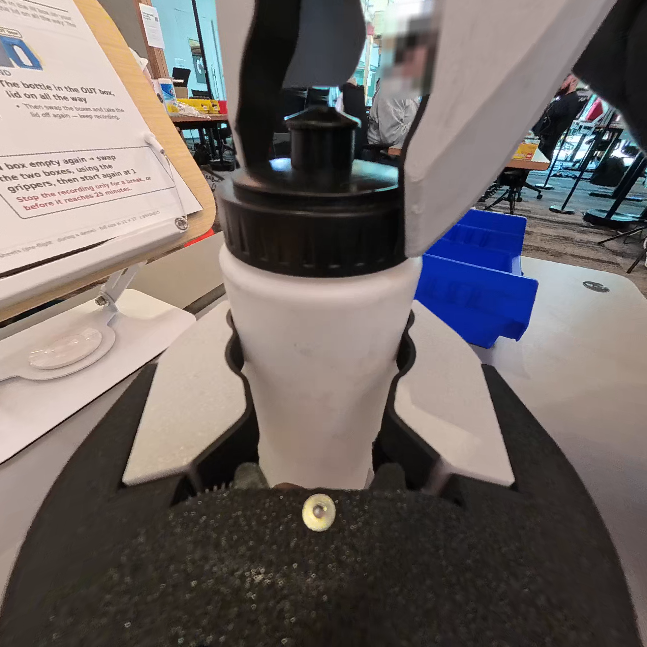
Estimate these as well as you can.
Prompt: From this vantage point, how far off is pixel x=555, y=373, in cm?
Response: About 29.7 cm from the camera.

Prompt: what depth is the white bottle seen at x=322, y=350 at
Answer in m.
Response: I'd say 0.084 m.

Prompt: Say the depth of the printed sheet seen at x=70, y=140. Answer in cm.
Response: Roughly 21.0 cm from the viewpoint.

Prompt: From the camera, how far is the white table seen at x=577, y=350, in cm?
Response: 32.7 cm or so.

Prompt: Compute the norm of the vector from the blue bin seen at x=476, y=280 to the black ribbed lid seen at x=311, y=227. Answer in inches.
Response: It's about 10.4 in.

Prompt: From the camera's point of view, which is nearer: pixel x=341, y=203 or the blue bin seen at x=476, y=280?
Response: Pixel x=341, y=203 sits closer.

